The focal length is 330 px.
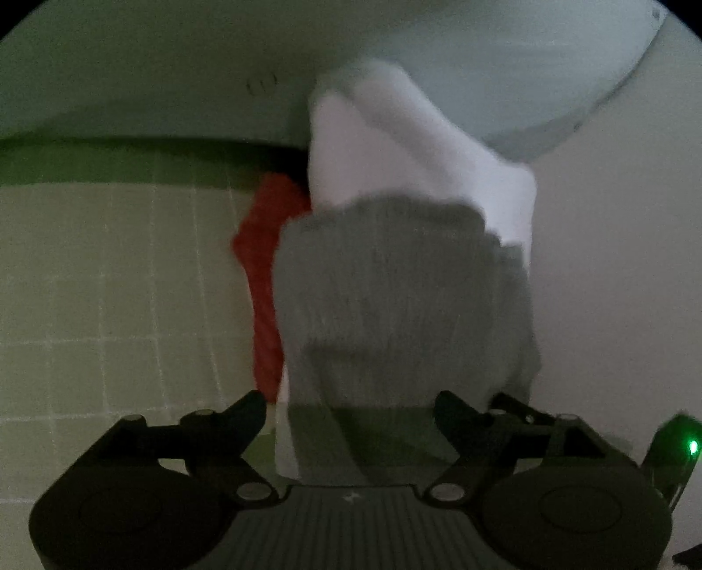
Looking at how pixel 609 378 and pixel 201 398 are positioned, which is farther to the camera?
pixel 609 378

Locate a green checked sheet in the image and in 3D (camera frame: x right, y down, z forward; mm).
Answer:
(109, 285), at (-182, -26, 183)

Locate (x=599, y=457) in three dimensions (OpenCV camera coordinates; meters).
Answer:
(0.066, 0.037, 0.066)

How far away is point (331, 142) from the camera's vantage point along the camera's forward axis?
0.729ft

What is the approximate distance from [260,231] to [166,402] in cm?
15.4

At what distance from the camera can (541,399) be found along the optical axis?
0.327 meters

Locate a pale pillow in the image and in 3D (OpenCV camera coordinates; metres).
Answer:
(504, 65), at (0.126, -0.225, 0.200)

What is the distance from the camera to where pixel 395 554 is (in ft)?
0.142

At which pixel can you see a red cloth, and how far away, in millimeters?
[263, 263], 245 millimeters

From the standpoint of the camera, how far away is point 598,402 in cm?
27.6

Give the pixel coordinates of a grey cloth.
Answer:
(395, 280)

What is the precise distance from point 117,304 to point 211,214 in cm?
12.7

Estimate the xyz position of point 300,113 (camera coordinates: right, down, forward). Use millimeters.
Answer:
(-55, -190, 250)

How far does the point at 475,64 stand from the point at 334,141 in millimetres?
146

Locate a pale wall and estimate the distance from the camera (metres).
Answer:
(614, 263), 0.255 metres

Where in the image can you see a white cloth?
(408, 162)

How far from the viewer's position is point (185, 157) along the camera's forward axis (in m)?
0.276

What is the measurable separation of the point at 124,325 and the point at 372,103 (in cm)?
25.7

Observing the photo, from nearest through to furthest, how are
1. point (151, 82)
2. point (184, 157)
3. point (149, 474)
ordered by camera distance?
1. point (149, 474)
2. point (151, 82)
3. point (184, 157)

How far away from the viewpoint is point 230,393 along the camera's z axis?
0.210m

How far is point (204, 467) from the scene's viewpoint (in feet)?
0.219

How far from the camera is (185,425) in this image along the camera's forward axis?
0.279 feet
